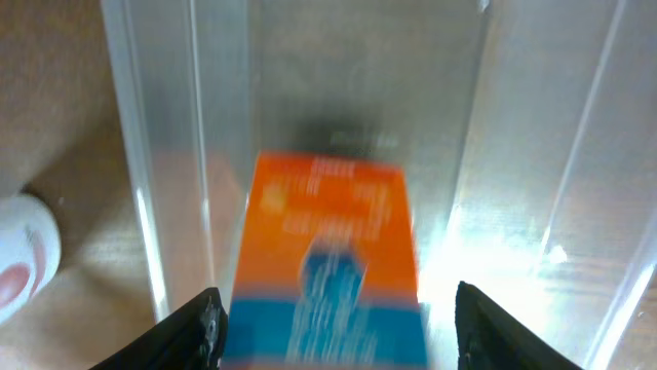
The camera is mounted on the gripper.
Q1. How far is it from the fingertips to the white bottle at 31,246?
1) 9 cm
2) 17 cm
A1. 2

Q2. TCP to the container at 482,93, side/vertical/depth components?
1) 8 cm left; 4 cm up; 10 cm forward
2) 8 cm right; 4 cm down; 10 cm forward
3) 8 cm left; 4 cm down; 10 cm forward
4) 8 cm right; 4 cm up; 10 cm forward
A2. 4

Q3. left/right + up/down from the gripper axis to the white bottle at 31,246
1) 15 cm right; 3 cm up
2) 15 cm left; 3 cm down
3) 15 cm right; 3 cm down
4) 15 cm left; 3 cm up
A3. 2

